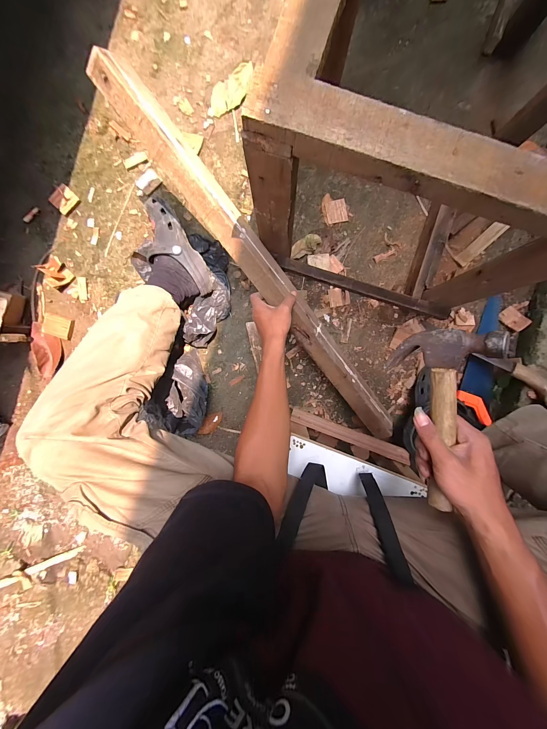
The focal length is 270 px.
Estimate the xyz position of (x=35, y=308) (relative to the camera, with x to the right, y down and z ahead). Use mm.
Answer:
(-637, -151, 716)

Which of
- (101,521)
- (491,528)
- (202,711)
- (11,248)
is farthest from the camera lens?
(11,248)

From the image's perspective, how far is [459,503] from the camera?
11.49 inches

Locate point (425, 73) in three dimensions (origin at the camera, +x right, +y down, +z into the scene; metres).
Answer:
(0.393, -0.753, 0.692)

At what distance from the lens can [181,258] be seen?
0.606m

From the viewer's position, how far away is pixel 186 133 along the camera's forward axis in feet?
2.305

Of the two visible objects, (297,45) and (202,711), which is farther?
(297,45)

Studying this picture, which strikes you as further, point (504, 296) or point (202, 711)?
point (504, 296)

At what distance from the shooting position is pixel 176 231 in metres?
0.610

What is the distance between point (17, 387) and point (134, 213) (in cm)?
59.0

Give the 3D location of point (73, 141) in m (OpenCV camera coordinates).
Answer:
(-0.526, -0.585, 0.703)

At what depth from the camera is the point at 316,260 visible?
27.15 inches

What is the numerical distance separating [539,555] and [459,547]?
7.5cm

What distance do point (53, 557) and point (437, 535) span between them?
976mm

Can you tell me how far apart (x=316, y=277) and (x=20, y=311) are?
0.756 meters

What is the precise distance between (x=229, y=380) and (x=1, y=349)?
64.3 centimetres

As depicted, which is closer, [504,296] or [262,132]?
[262,132]

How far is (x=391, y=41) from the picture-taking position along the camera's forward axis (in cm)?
69.4

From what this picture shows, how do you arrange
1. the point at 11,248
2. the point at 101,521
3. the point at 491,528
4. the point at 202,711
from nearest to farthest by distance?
the point at 202,711 < the point at 491,528 < the point at 101,521 < the point at 11,248

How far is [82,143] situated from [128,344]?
2.139ft

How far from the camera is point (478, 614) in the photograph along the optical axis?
311mm

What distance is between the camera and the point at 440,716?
172 mm

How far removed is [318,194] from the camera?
713 millimetres
